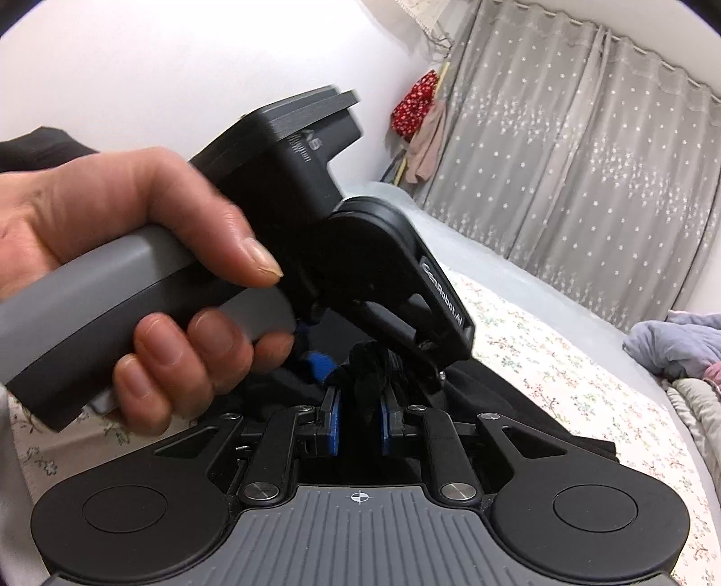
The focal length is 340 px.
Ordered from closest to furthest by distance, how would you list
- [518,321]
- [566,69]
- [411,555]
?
[411,555]
[518,321]
[566,69]

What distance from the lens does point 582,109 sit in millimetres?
1550

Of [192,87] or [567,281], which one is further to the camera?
[567,281]

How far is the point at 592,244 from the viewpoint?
1.77 m

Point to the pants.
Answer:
(518, 405)

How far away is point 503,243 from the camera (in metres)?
2.03

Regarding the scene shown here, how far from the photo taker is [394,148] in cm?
229.4

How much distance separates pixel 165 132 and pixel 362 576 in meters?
1.55

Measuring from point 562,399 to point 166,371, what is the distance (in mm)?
392

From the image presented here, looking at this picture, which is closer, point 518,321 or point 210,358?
point 210,358

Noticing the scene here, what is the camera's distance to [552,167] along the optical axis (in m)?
1.75

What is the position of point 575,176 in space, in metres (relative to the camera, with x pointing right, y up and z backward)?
(1.410, 0.904, -1.733)

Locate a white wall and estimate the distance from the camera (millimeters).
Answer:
(180, 68), 941 millimeters

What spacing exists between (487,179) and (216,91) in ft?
5.76

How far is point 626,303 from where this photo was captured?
1707mm

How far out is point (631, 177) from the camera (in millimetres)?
1525

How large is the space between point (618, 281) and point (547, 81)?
57.73 inches

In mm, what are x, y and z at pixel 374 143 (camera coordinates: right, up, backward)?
(94, 1202, -2152)

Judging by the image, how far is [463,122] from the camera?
2.04 m
